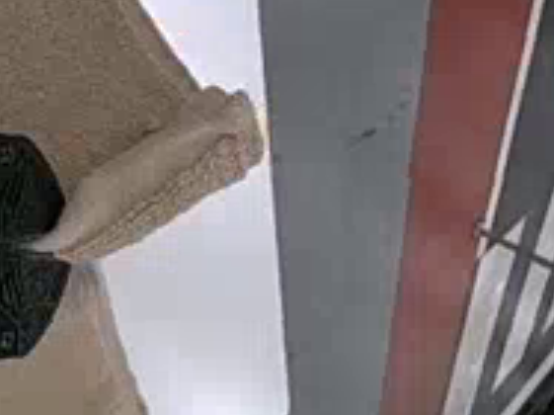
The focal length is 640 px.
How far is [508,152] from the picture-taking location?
3.37m

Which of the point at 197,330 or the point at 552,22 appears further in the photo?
the point at 552,22

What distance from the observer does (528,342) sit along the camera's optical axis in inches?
232.06

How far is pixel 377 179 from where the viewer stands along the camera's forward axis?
2448 millimetres

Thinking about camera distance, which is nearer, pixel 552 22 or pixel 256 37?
pixel 256 37

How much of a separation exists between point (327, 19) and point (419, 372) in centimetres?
264.0

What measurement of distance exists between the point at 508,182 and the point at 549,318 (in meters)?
3.14

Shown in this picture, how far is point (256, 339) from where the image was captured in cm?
68.0

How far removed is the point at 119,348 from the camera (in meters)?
0.53

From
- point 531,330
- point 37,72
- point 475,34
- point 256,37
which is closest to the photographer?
point 37,72

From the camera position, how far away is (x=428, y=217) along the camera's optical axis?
2961 mm

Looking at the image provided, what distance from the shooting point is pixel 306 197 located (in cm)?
213.0

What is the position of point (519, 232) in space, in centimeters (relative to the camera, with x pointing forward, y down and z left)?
(417.4, 16.8, -159.1)

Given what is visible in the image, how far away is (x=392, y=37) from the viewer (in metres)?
2.11

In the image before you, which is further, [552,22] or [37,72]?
[552,22]

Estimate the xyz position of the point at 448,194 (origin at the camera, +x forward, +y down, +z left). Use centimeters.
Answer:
(301.6, -6.0, -80.8)

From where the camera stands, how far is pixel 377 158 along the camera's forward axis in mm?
2383

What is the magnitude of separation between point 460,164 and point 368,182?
0.77 m

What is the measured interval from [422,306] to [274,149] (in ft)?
5.99

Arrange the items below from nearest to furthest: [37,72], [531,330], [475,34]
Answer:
1. [37,72]
2. [475,34]
3. [531,330]

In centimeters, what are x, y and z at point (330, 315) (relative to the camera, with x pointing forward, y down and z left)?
(263.4, 44.9, -22.1)

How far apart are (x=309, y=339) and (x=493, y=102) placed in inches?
54.60

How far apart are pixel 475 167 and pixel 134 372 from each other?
2.82 m
